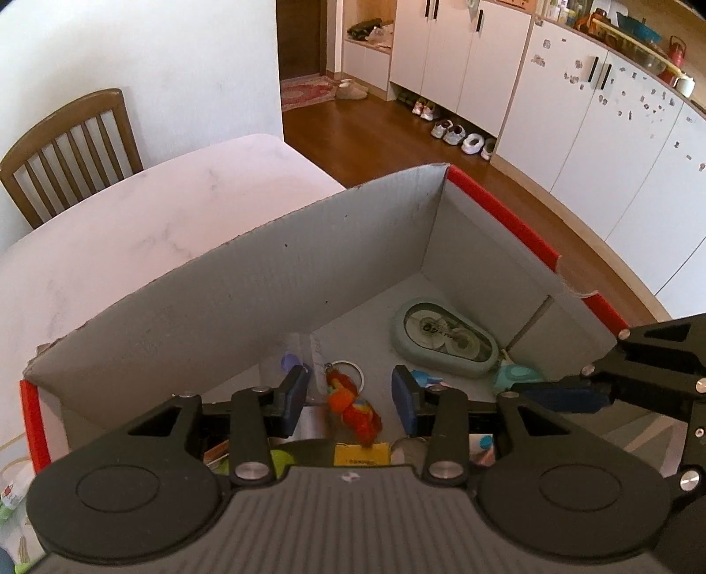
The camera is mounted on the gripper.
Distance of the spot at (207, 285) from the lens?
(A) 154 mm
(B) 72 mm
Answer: A
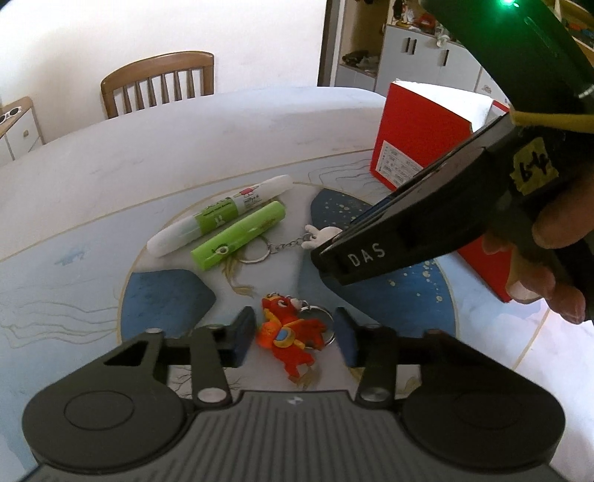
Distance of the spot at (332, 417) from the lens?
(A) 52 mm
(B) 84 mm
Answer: A
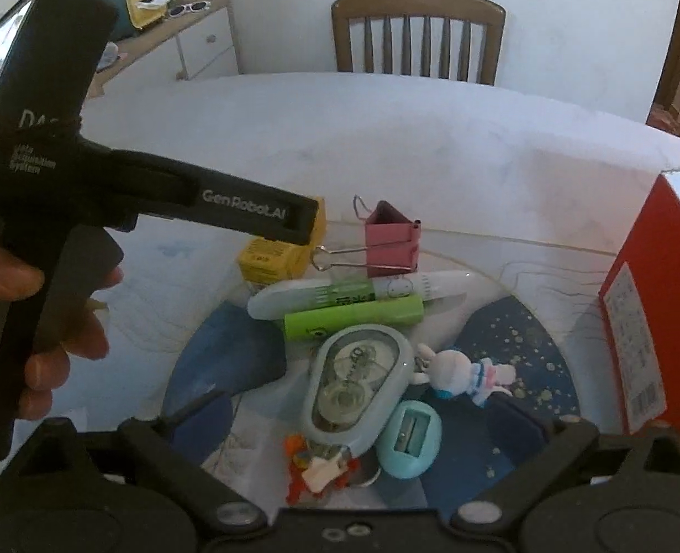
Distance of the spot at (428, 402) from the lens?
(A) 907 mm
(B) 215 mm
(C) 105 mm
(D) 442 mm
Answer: B
